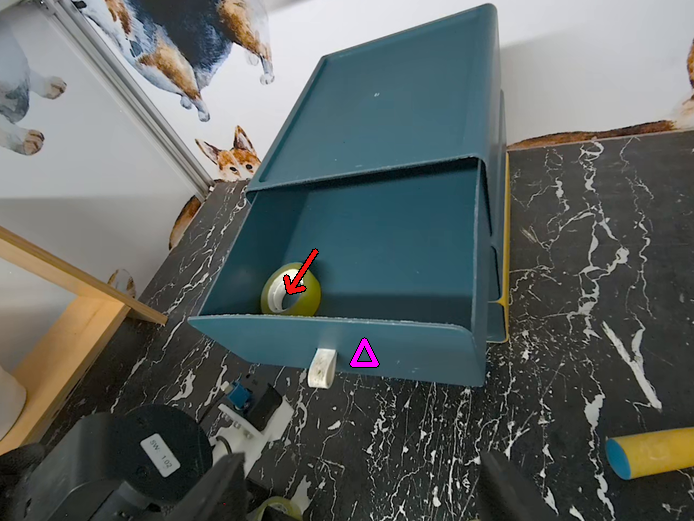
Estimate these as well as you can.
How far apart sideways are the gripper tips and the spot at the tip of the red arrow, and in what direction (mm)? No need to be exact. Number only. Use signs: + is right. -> -64
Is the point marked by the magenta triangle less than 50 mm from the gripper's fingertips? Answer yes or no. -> no
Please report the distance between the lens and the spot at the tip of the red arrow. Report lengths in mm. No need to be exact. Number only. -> 309
